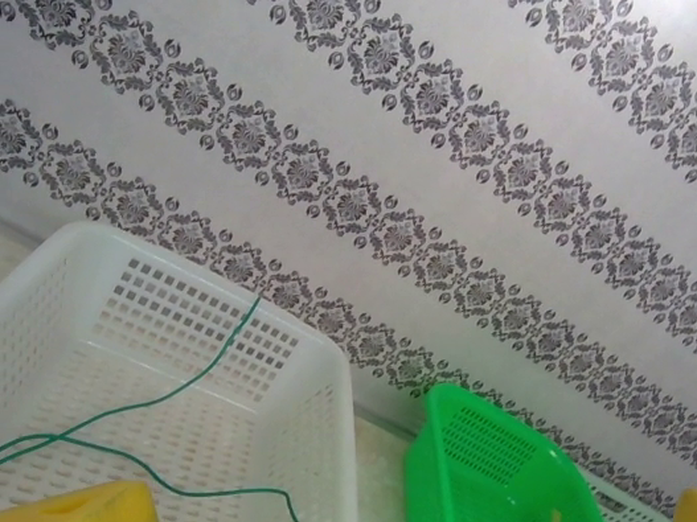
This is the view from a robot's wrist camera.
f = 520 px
Operator: How distant is the white basket at 315,438 from the gripper fingertips? Round it.
Robot: 37 centimeters
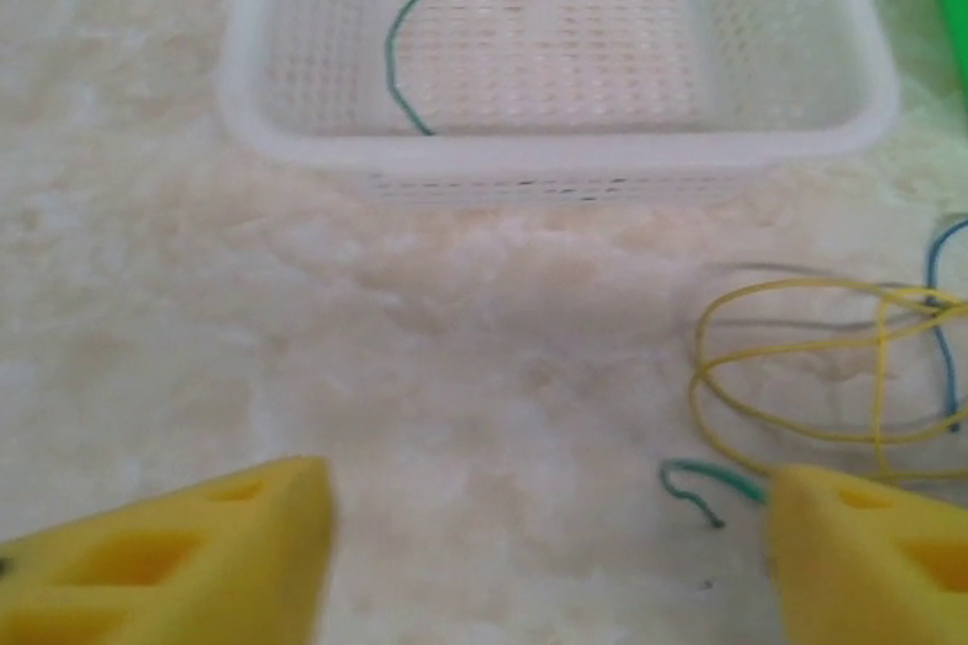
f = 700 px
Operator: How distant is the white basket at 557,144 from the gripper fingertips? Round it.
Robot: 17 centimeters
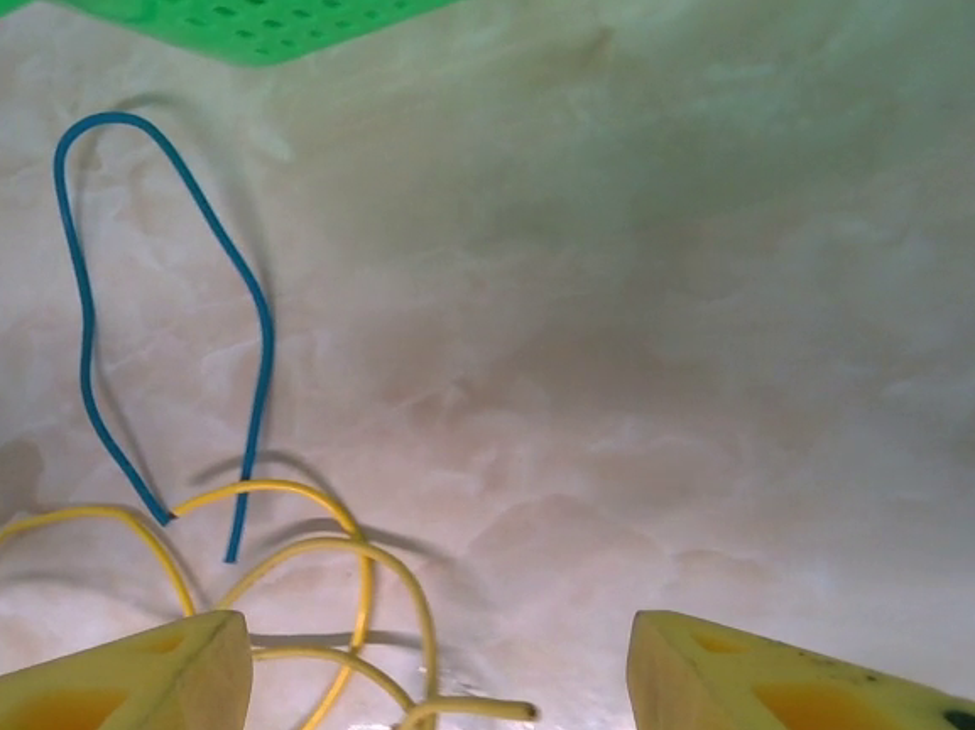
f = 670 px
Operator: How distant is the green basket at 234,14 from the gripper fingertips? Round it.
Robot: 13 centimeters
